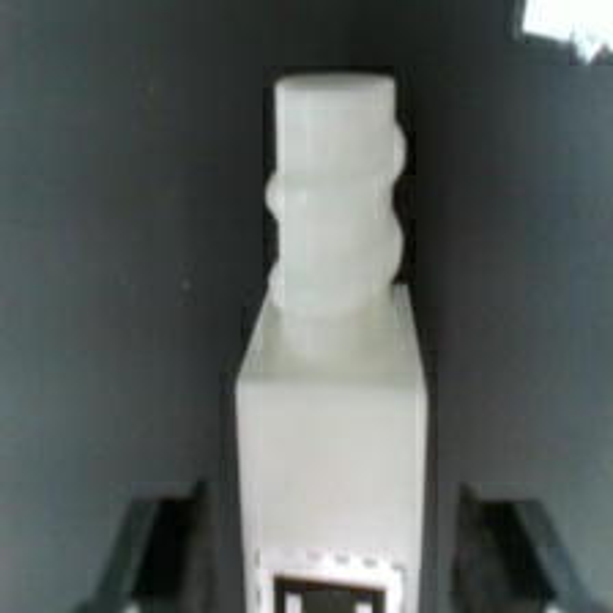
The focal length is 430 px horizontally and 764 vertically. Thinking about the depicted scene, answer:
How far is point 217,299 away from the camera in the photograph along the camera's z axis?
105 millimetres

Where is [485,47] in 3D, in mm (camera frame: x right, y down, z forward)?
(35, -29, 88)

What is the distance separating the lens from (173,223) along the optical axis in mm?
103

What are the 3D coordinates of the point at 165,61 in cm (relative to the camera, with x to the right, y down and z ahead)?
(-3.2, -3.0, 9.6)

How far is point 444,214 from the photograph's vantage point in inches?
3.75

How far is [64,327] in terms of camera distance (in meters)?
0.112

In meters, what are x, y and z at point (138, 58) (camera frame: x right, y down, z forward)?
(-0.038, -0.030, 0.096)

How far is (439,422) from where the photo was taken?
4.12 inches

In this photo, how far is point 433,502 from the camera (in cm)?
10.9

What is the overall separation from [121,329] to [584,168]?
10.9cm

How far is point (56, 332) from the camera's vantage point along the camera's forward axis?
112 mm

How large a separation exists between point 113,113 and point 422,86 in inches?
2.72

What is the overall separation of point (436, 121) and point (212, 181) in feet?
0.165

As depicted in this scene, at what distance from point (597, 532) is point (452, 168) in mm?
63

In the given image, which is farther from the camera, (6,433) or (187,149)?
(6,433)

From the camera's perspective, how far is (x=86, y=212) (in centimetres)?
10.5

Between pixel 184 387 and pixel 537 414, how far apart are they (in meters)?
0.086

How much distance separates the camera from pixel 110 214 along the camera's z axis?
0.104m

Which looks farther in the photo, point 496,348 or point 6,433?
point 6,433
